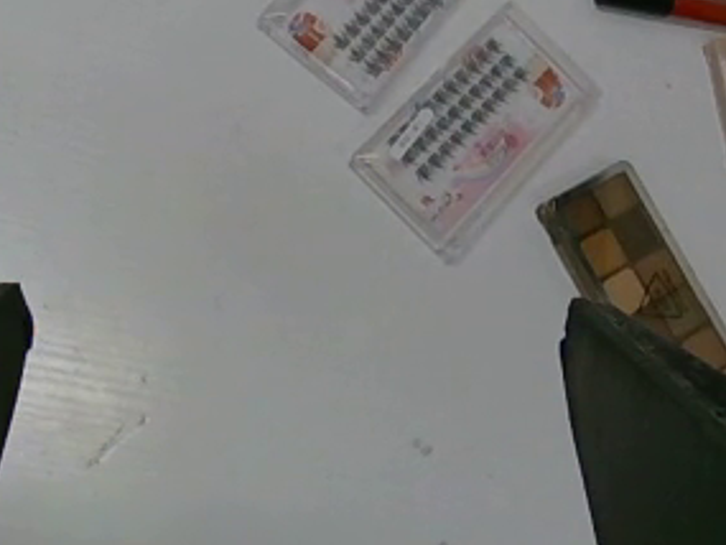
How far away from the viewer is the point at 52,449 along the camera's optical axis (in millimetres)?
379

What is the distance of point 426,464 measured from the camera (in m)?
0.422

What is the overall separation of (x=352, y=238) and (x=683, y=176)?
0.569ft

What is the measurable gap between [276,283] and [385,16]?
0.451 ft

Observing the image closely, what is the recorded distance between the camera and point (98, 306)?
394 mm

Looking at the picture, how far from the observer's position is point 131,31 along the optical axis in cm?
42.0

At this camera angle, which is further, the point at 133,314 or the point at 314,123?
the point at 314,123

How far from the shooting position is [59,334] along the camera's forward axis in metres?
0.388

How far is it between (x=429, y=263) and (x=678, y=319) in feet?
0.401

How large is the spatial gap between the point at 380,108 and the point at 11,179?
16.2 cm

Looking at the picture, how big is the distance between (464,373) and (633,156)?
13.9 centimetres

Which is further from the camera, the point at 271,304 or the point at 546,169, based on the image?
the point at 546,169

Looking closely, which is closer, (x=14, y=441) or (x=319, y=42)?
(x=14, y=441)

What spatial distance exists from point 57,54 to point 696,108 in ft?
1.012

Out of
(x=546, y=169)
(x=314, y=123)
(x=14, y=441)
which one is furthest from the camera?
(x=546, y=169)

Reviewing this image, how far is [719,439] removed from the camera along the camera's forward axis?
3.66 inches

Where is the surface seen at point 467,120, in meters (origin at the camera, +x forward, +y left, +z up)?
(0.459, -0.048, 0.070)

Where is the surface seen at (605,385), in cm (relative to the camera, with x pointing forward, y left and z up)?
(12.9, -3.1, -1.4)

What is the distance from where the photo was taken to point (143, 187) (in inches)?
16.08

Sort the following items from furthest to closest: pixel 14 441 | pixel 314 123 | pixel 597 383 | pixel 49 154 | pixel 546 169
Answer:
pixel 546 169 > pixel 314 123 > pixel 49 154 > pixel 14 441 > pixel 597 383

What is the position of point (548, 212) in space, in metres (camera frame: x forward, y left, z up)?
(0.458, -0.084, 0.028)

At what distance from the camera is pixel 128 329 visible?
1.299ft

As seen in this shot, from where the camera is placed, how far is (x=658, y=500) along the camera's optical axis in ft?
0.361
